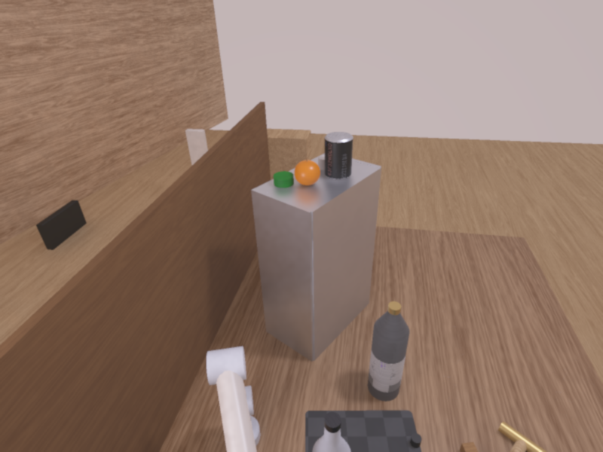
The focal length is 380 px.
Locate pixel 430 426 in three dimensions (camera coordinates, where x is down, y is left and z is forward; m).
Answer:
(0.513, -0.330, 0.982)

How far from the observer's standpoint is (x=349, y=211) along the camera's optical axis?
102.4cm

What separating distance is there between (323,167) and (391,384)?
61.0 centimetres

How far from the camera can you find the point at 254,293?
4.677 feet

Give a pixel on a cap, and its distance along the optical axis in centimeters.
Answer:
[415,440], 92.9 centimeters

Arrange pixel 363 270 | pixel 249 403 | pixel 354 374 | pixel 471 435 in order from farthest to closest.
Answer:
pixel 363 270 > pixel 354 374 > pixel 471 435 > pixel 249 403

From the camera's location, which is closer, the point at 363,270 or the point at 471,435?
the point at 471,435

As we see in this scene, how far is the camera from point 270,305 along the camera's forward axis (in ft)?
3.862

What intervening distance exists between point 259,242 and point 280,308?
0.722 feet

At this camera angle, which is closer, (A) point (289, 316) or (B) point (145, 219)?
(B) point (145, 219)

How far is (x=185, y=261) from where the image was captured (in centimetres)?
100.1

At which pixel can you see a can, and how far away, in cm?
(338,155), 98.7 cm

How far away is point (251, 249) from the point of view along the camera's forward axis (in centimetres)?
156.9

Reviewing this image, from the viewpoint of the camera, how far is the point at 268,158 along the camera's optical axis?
1.721m

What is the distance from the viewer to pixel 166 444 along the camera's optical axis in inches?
37.80

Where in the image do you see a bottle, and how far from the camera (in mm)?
(388,354), 945 mm

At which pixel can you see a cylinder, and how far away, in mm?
(283, 179), 981 mm

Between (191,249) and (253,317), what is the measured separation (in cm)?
40.7

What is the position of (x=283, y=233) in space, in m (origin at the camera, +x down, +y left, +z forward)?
(0.020, 0.047, 0.982)

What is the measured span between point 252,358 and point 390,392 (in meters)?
0.420

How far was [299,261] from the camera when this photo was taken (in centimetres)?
98.6
